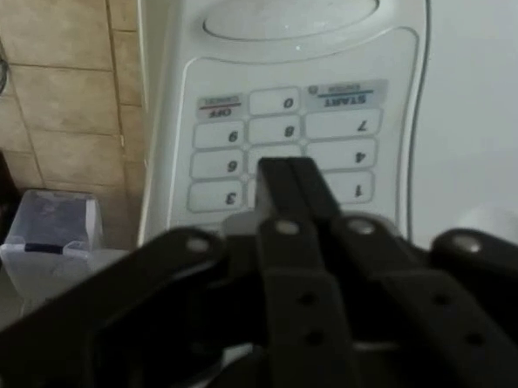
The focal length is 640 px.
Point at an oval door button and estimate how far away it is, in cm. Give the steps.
Pixel: (301, 10)
Edges: (207, 17), (377, 8)
Apparent size = √((377 - 207)² + (17 - 8)²) = 170 px
True size ≈ 6.3 cm
Distance = focal length × true size / apparent size = 640 × 6.3 / 170 = 23.7 cm
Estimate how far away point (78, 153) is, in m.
2.169
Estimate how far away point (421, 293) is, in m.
0.098
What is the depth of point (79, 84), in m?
1.870
